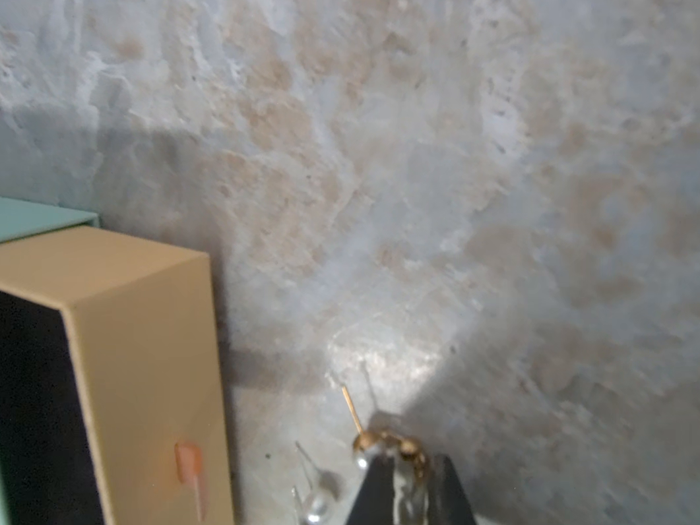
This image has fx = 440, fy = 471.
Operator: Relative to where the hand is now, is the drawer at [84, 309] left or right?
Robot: Left
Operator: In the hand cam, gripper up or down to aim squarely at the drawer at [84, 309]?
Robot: Up
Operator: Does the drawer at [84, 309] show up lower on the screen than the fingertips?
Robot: No
